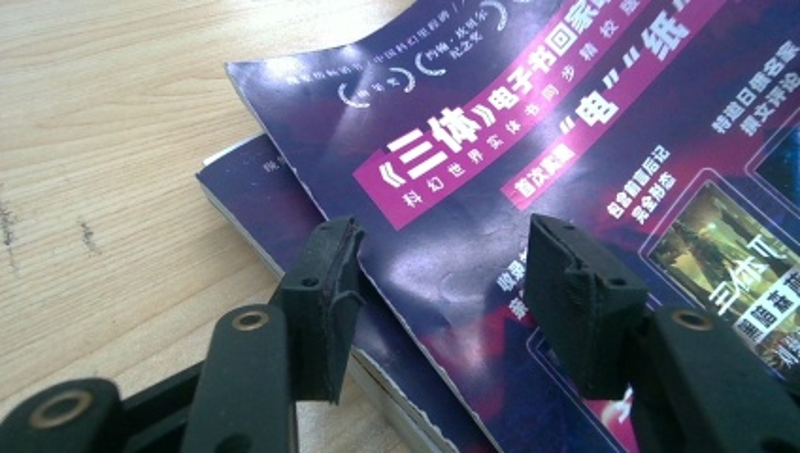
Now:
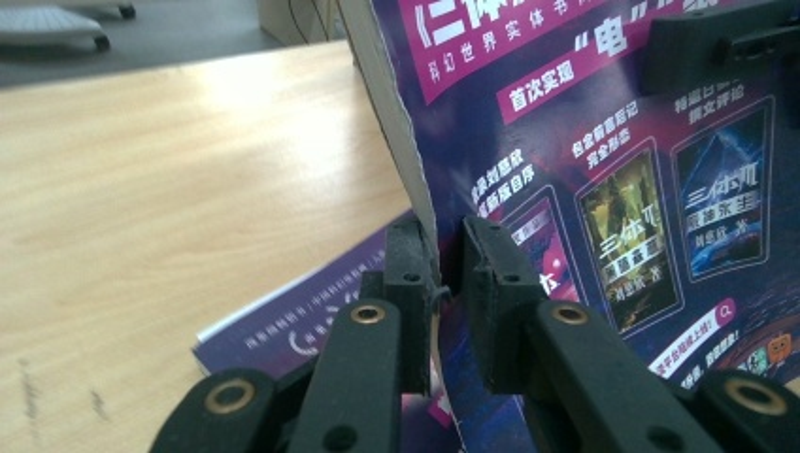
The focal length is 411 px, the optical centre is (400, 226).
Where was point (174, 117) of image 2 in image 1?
out of view
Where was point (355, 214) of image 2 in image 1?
hidden
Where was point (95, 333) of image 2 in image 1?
[81, 159]
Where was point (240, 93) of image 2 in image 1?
out of view
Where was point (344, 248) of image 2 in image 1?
hidden
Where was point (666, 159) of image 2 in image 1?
moved
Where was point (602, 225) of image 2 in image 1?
moved
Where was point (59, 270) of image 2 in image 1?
[37, 92]
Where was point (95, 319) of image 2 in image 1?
[81, 145]
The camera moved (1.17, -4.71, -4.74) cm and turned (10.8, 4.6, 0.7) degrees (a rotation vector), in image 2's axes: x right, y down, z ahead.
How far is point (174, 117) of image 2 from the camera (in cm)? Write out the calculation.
Match in image 1: out of view, so can't triangulate
Estimated depth ≈ 33.3 cm
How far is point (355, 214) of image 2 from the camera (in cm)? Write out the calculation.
Match in image 1: hidden, so can't triangulate
Estimated depth ≈ 28.4 cm
